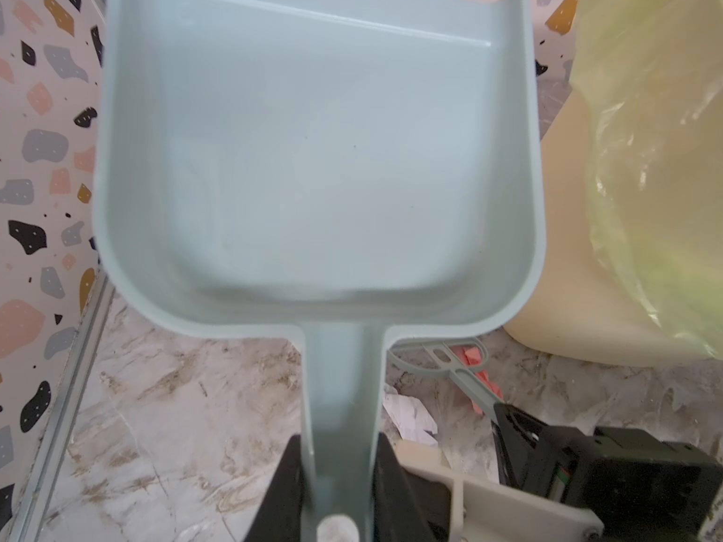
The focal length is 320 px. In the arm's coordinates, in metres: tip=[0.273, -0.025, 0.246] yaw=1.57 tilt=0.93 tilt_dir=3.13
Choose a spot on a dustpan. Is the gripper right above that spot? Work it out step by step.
Dustpan: at (319, 206)
Going straight down, the gripper lands at: (331, 459)
Gap right in the image ≈ -0.003 m
Gap up in the image ≈ 0.071 m
Image right, in the arm's axes = (cos(yaw), sin(yaw)) = (cos(1.57), sin(1.57)) = (0.001, 1.000)
Image up, in the arm's axes = (-sin(yaw), cos(yaw)) = (-1.000, 0.001)
Move = gap right × image right + gap up × image up = -0.003 × (0.001, 1.000) + 0.071 × (-1.000, 0.001) = (-0.071, -0.003) m
Target = tip + move = (0.273, -0.025) + (-0.071, -0.003) = (0.202, -0.028) m
Distance to move = √((-0.071)² + (-0.003)²) = 0.071 m
Lined up (within 0.02 m)? 0.071 ≥ 0.02, so no
